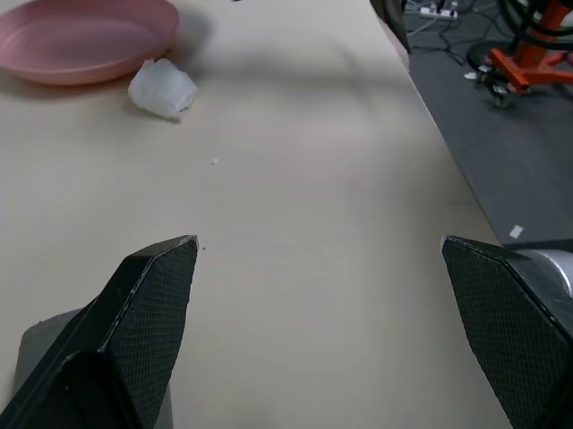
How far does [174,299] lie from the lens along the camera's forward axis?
0.272 ft

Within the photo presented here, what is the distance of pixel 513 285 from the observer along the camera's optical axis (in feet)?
0.228

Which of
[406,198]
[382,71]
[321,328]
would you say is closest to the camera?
[321,328]

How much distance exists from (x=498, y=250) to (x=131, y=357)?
0.268ft

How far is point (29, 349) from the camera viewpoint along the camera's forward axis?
0.163 m

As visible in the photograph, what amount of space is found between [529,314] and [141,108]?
0.323 metres

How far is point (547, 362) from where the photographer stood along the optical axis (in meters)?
0.060

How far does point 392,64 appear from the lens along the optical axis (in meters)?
0.372

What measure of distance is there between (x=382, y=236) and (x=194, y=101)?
0.684 feet

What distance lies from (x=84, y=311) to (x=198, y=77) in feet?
1.064

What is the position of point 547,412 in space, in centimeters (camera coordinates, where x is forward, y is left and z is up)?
(6.1, -4.6, -3.4)

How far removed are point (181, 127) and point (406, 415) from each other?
0.257 meters

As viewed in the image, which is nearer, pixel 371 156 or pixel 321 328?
pixel 321 328

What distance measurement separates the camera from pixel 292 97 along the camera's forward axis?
0.326 metres

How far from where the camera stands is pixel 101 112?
12.10 inches

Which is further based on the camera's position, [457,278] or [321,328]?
[321,328]

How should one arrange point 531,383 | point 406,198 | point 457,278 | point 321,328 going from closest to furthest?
point 531,383
point 457,278
point 321,328
point 406,198

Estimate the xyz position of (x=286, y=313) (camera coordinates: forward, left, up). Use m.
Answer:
(0.190, 0.000, -0.052)

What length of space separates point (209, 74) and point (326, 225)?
0.215 meters

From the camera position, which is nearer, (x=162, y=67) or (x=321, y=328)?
(x=321, y=328)

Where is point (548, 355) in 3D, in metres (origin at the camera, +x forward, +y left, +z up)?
(0.060, -0.045, -0.024)

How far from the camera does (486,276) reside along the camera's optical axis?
0.261 feet

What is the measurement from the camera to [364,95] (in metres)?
0.331
